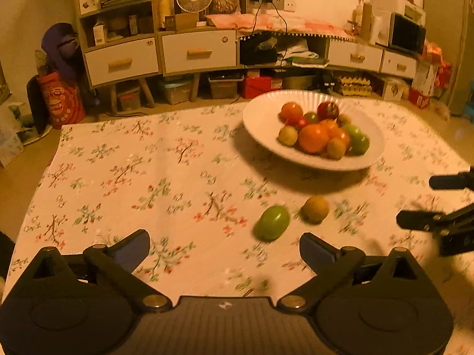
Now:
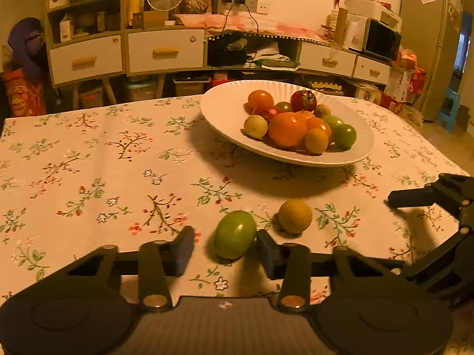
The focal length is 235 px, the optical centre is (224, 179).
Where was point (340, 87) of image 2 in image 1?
[368, 82]
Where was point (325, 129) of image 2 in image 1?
[344, 137]
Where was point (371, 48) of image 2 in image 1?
[397, 43]
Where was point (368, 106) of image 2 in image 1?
[389, 108]
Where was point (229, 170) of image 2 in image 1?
[267, 172]
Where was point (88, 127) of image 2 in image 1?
[145, 134]
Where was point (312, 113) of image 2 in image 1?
[335, 121]
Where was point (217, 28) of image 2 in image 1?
[247, 28]
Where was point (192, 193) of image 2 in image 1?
[240, 191]
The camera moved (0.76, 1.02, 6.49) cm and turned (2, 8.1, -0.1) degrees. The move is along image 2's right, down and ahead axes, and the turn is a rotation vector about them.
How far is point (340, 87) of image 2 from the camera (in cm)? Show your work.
In image 1: (368, 82)
Lens distortion: too large to triangulate
Estimated depth ≈ 140.5 cm
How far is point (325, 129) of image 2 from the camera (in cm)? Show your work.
In image 1: (344, 137)
Lens distortion: too large to triangulate
Estimated depth ≈ 23.9 cm
